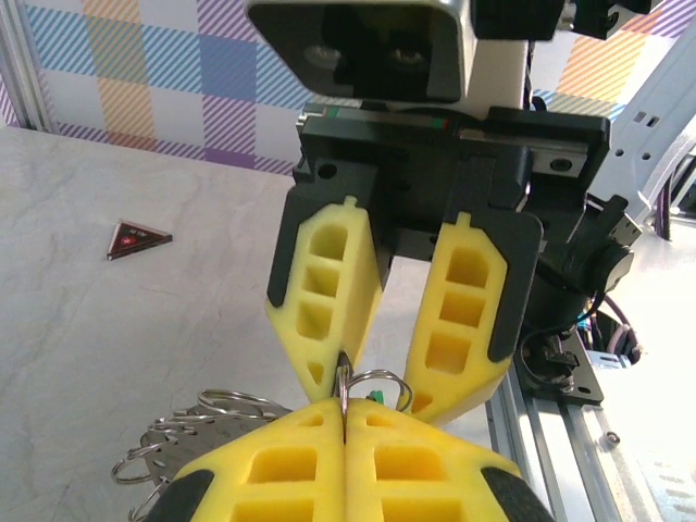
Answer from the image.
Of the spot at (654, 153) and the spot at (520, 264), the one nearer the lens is the spot at (520, 264).
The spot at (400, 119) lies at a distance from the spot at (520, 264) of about 59 millimeters.
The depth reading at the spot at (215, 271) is 450 millimeters.
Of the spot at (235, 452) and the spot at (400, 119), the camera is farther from the spot at (400, 119).
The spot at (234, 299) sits 418 millimeters from the camera.
